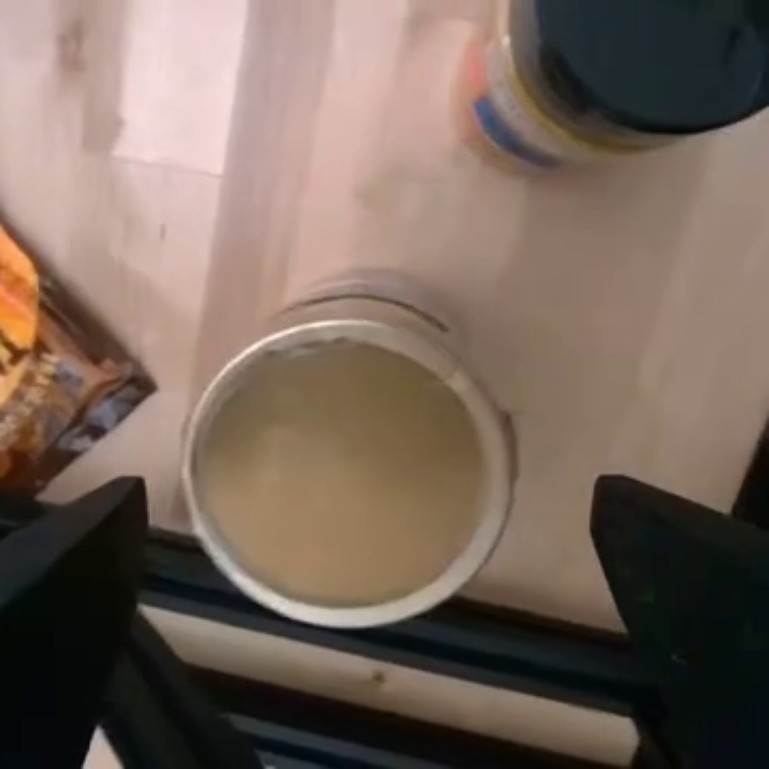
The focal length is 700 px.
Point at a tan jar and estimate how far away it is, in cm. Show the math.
Position in the image: (347, 471)
Opposite edges: (251, 347), (442, 601)
Size in pixels = √((442 - 251)² + (601 - 347)²) = 318 px
Actual size ≈ 5.7 cm
Distance from the camera = focal length · actual size / size in pixels = 700 · 5.7 / 318 = 12.5 cm
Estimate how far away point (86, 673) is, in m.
0.085
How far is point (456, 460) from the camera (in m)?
0.118
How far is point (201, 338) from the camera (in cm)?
23.3
